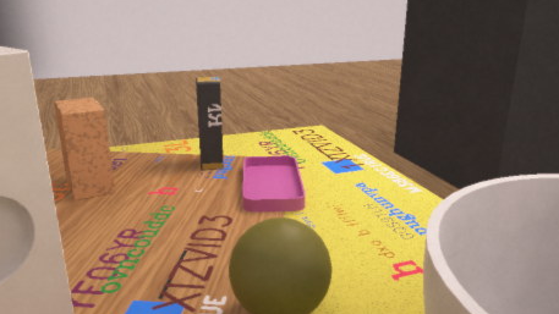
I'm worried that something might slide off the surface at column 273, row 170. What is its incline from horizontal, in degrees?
about 2°
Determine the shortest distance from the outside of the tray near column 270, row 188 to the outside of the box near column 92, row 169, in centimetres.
about 11.4 centimetres
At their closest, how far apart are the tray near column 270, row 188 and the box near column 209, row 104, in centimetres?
about 2.1 centimetres
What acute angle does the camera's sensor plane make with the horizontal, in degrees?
about 70°
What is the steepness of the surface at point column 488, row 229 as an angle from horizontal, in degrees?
about 83°
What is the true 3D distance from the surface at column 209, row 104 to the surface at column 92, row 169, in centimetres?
about 12.1 centimetres
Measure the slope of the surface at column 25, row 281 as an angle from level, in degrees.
about 90°
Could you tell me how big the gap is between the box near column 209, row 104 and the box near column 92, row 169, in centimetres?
about 8.6 centimetres
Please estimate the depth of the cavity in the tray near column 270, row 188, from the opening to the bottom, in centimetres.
about 1.0 centimetres
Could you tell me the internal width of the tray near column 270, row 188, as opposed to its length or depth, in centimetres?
about 4.9 centimetres
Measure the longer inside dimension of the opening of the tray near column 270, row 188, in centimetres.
about 10.1 centimetres
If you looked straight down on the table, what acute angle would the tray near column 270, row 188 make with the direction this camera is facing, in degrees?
about 3°
